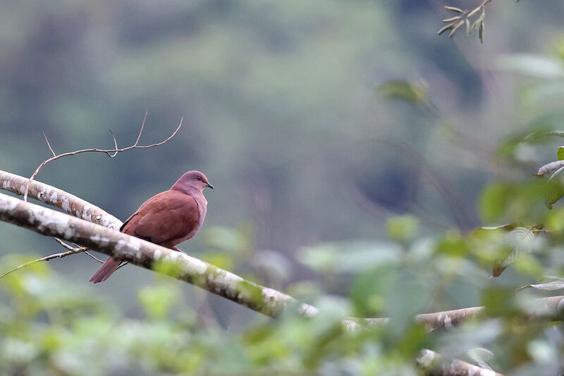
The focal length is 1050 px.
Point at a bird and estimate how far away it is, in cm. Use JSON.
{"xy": [166, 217], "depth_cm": 185.9}
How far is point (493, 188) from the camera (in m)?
0.96
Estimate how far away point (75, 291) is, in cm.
97.2
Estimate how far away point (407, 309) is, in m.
0.94
